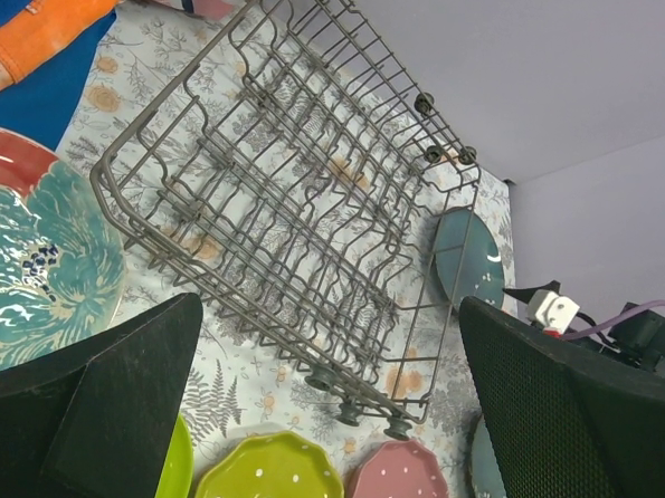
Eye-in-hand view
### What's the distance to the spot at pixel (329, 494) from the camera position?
49 cm.

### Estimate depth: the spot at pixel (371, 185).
67 cm.

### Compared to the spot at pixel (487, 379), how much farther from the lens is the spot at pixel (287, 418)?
37 cm.

